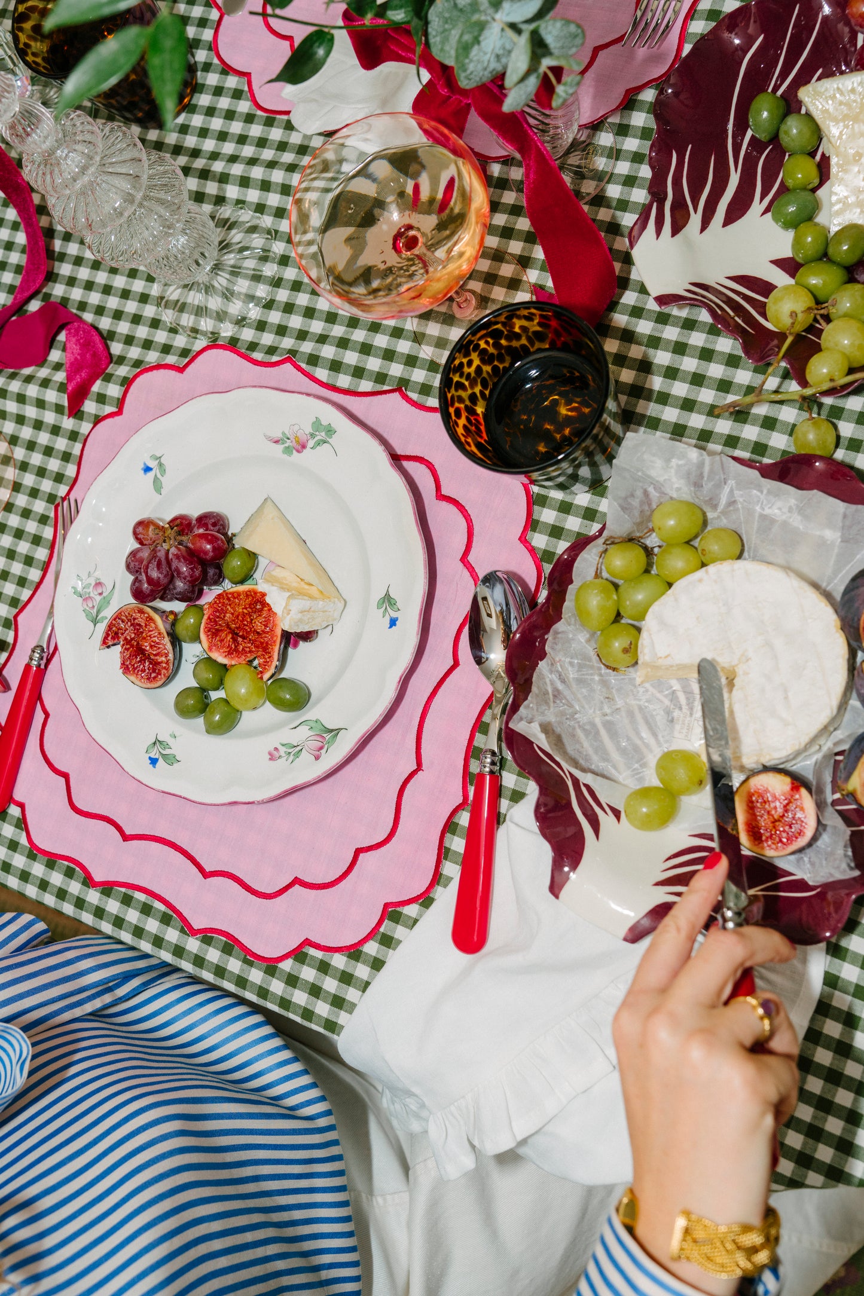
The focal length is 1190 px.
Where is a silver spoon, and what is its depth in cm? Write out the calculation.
Location: (487, 782)
Edge pixels: (469, 953), (500, 572)
Apparent size = √((500 − 469)² + (953 − 572)²) = 382 px
Real size ≈ 21.4 cm
Distance from the camera = focal length × real size / apparent size = 1190 × 21.4 / 382 = 66.7 cm
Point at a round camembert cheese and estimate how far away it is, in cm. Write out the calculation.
Location: (754, 653)
Edge pixels: (676, 583), (835, 723)
Apparent size = √((835 − 676)² + (723 − 583)²) = 212 px
Real size ≈ 10.7 cm
Distance from the camera = focal length × real size / apparent size = 1190 × 10.7 / 212 = 60.1 cm
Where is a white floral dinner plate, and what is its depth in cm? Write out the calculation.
Location: (332, 528)
Edge pixels: (192, 800), (305, 396)
Apparent size = √((305 − 192)² + (800 − 396)²) = 420 px
Real size ≈ 25.0 cm
Distance from the camera = focal length × real size / apparent size = 1190 × 25.0 / 420 = 70.8 cm
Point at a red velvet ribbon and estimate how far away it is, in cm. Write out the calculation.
Location: (540, 168)
Edge pixels: (346, 11), (613, 296)
Apparent size = √((613 − 346)² + (296 − 11)²) = 391 px
Real size ≈ 21.4 cm
Distance from the camera = focal length × real size / apparent size = 1190 × 21.4 / 391 = 65.1 cm
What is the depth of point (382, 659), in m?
0.682
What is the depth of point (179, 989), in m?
0.761
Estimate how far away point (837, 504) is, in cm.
59.6
